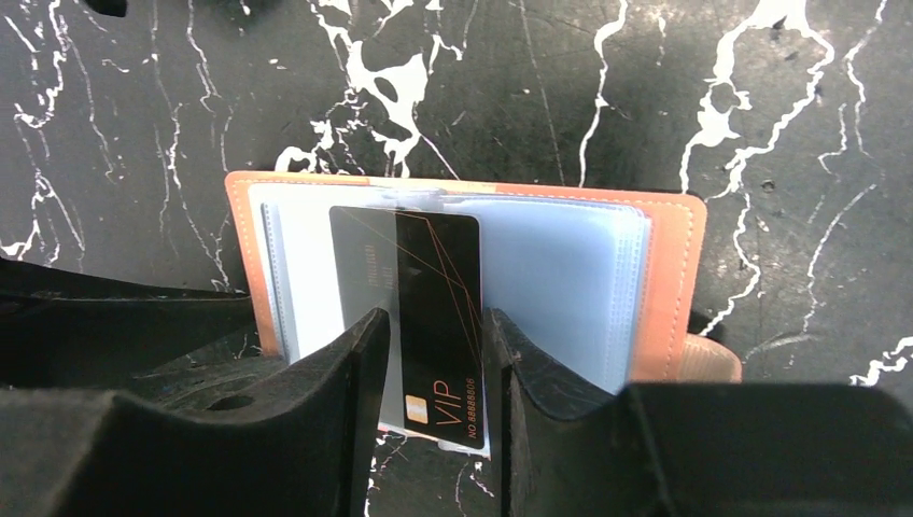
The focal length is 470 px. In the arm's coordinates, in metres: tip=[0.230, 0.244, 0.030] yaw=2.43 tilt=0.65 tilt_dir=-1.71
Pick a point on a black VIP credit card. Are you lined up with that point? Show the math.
Black VIP credit card: pixel (432, 253)
Spot straight below the gripper: (439, 311)
Error right in the picture ≈ -0.002 m
Error up in the picture ≈ 0.019 m
Picture right, in the arm's axes = (cos(yaw), sin(yaw)) = (cos(2.43), sin(2.43)) = (-0.757, 0.653)
Picture up, in the arm's axes = (-sin(yaw), cos(yaw)) = (-0.653, -0.757)
Move = error right × picture right + error up × picture up = -0.002 × (-0.757, 0.653) + 0.019 × (-0.653, -0.757) = (-0.011, -0.016) m
Target = tip + move = (0.230, 0.244) + (-0.011, -0.016) = (0.219, 0.228) m
Length of the move = √((-0.011)² + (-0.016)²) = 0.019 m
Lined up (within 0.02 m)? 0.019 < 0.02, so yes
